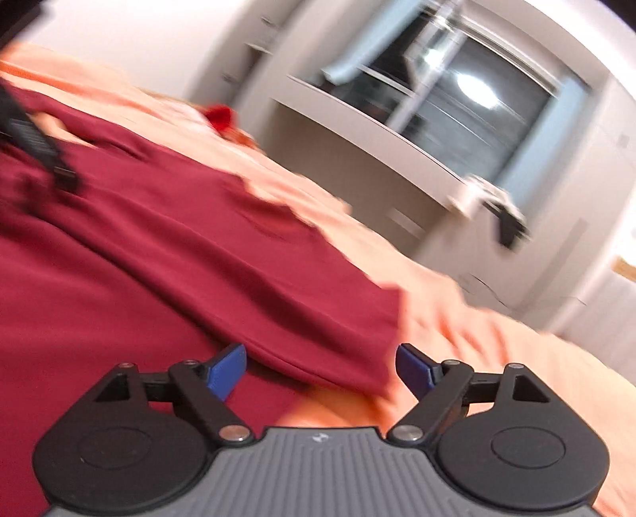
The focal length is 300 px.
The range from the camera to the point at <357, 153> is 2.2 metres.
The range from the camera to the point at <451, 236> is 1.6 metres.
The range from the camera to the point at <204, 69> is 1.7 metres.
